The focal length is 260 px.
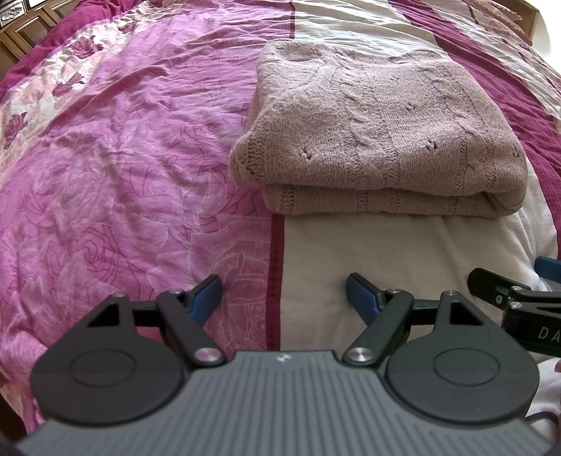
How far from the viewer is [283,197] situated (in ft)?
0.51

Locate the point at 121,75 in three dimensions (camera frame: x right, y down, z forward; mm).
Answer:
(-284, -245, 340)

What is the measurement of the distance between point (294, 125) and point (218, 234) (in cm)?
8.7

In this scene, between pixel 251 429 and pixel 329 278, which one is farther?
pixel 329 278

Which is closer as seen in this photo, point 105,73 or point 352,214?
point 352,214

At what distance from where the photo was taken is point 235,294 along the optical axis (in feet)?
0.49

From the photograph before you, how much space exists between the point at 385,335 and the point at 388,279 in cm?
9.3

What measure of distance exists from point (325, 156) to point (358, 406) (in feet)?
0.40

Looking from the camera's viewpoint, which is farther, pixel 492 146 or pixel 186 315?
pixel 492 146

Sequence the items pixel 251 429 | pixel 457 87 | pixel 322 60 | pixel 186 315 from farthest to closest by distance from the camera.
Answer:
pixel 322 60, pixel 457 87, pixel 186 315, pixel 251 429

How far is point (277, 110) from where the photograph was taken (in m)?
0.14

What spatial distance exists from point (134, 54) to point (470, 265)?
60.9 cm

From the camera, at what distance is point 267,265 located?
0.16m

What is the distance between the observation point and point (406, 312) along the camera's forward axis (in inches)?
3.09

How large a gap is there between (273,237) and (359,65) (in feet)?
0.64

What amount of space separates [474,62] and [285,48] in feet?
1.27

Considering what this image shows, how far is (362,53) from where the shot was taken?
258 millimetres

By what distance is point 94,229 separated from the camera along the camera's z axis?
16.9 cm

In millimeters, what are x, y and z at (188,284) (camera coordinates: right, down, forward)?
(-60, 43, 152)

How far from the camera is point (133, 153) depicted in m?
0.21

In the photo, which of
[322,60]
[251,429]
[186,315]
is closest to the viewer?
[251,429]

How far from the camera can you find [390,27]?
39.2cm

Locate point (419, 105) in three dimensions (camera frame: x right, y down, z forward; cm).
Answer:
(10.2, -8.3, 16.5)
